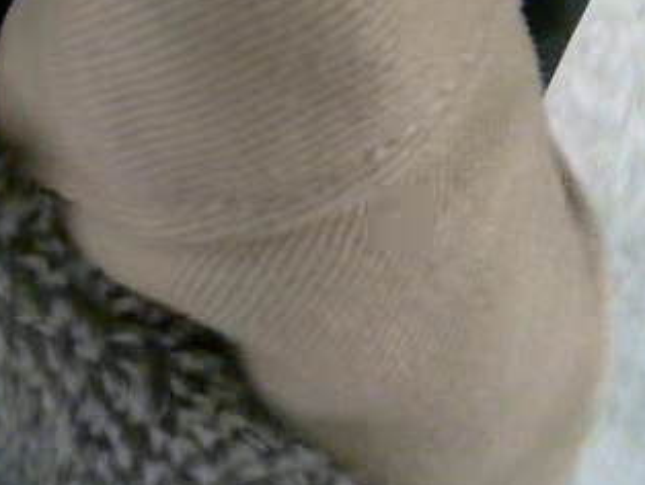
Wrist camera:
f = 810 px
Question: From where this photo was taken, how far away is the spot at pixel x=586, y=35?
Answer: 48.4 cm

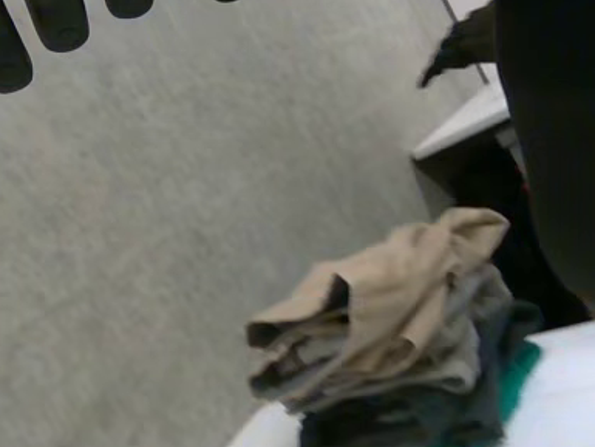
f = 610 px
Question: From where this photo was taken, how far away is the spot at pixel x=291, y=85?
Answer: 137.2 cm

